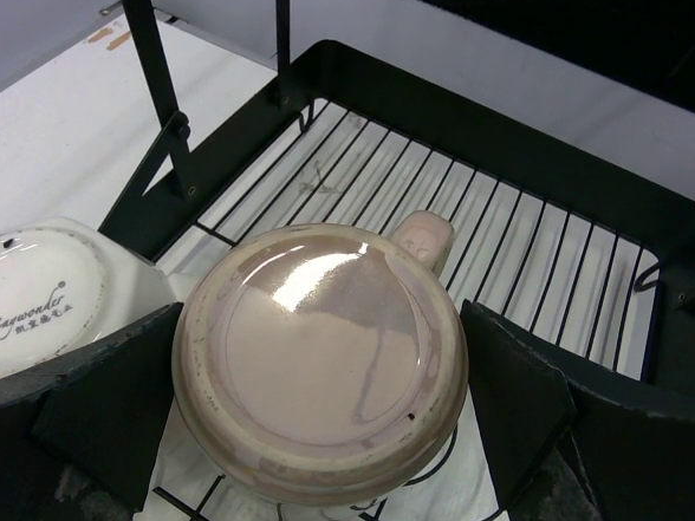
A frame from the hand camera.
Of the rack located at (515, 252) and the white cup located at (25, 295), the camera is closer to the white cup.
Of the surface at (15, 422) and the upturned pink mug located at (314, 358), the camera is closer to the surface at (15, 422).
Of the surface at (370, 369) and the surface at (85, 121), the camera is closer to the surface at (370, 369).
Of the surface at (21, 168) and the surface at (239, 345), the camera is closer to the surface at (239, 345).
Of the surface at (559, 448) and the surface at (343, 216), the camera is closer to the surface at (559, 448).
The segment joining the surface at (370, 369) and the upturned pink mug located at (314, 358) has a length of 14 millimeters.
